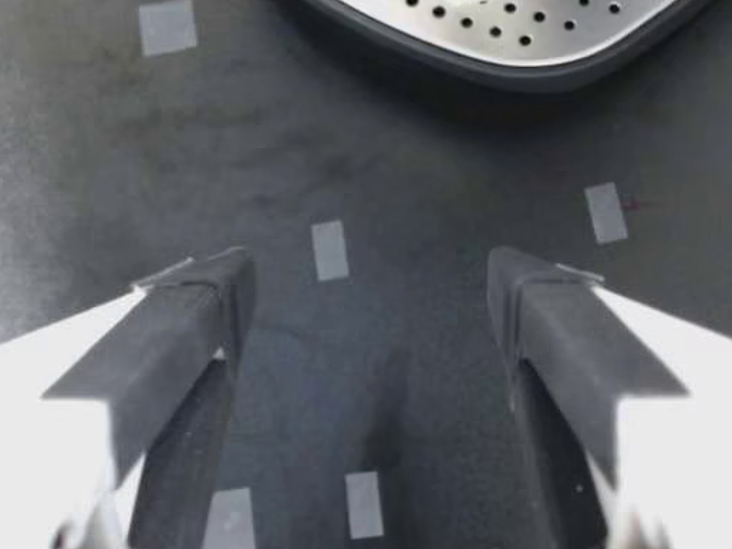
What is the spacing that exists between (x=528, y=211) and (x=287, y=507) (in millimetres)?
121

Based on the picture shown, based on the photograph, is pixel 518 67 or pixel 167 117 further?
pixel 167 117

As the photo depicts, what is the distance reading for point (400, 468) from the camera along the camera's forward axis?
0.279m

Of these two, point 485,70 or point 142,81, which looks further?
point 142,81

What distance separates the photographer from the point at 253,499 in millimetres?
279

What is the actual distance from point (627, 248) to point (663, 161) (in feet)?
0.105

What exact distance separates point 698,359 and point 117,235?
0.249 m

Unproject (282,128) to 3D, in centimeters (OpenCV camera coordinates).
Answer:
(-2.8, -4.9, 30.6)

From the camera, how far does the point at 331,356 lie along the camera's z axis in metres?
0.288

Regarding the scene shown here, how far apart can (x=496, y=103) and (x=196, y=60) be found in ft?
0.341

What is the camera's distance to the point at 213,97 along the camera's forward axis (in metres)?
0.310

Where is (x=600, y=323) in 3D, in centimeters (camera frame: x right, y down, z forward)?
(2.3, 0.5, 9.0)

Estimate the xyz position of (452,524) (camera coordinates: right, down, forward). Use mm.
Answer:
(26, 76, 274)

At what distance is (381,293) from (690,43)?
0.439 feet

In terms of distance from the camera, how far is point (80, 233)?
0.989ft

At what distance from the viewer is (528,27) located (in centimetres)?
27.2

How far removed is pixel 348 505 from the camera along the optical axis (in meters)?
0.277

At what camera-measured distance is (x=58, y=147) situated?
30.9 cm

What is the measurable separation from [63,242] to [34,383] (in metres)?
0.238

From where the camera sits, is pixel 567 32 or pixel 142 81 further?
pixel 142 81

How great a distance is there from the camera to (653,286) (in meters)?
0.287
